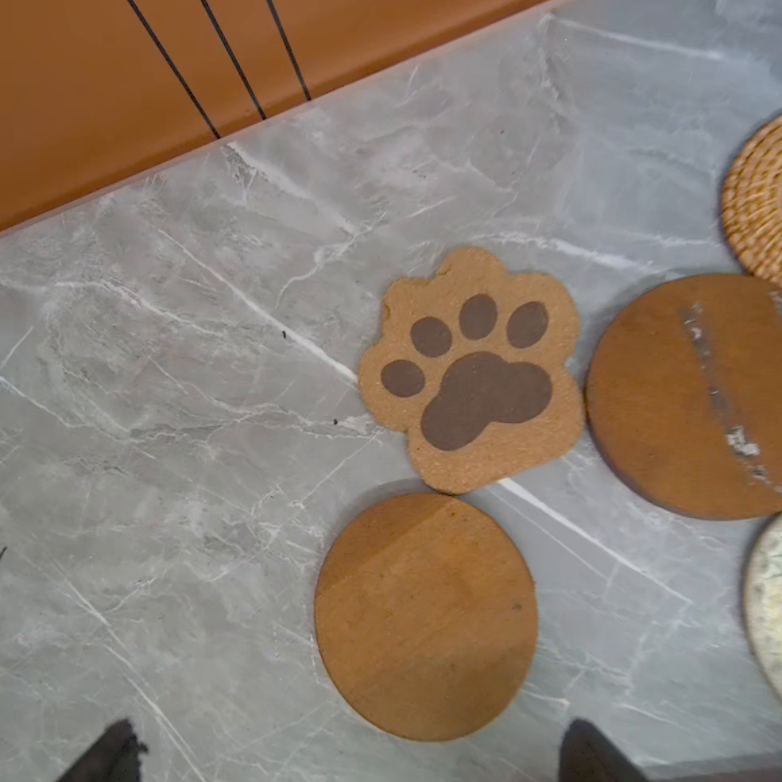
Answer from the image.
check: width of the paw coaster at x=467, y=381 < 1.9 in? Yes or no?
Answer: No
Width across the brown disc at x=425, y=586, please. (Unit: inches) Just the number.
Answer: 4.2
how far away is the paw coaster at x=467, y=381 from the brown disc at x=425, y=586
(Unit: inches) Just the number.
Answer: 4.0
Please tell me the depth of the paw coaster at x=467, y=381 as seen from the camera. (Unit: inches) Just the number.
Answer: 11.1
